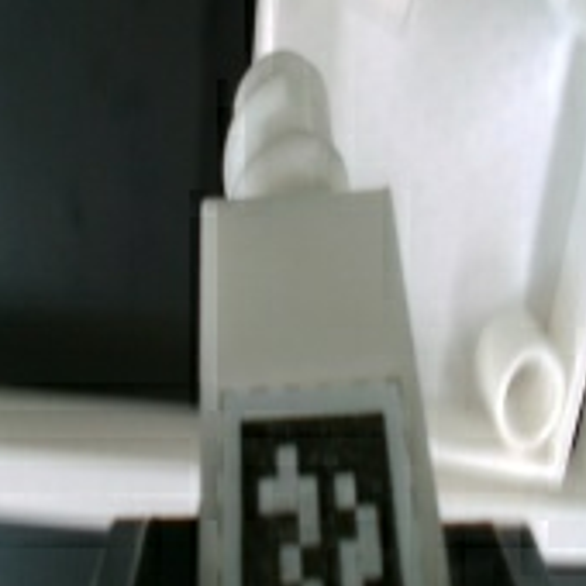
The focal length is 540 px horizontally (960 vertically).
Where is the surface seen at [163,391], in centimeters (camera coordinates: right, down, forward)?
(-6.6, 2.8, 27.6)

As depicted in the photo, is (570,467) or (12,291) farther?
(570,467)

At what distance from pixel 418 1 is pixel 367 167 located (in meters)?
0.047

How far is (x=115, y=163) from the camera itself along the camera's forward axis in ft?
0.810

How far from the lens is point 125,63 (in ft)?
0.779

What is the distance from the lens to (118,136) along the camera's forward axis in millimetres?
244

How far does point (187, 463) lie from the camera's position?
0.259 m

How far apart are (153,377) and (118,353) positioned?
0.060ft

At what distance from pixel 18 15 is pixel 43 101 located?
22 mm

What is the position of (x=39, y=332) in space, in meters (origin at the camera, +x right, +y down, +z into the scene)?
(-0.123, 0.011, 0.262)

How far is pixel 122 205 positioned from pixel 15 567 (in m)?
0.132

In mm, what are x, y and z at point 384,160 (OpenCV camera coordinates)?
(43, -35, 257)

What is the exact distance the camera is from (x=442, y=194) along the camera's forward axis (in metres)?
0.263

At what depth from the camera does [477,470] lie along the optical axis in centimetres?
27.3

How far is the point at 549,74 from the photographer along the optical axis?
0.831 ft

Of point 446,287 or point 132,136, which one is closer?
point 132,136

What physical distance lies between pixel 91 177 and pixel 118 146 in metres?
0.016

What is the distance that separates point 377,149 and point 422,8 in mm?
40

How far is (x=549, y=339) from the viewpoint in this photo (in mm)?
277

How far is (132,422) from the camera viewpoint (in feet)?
0.883
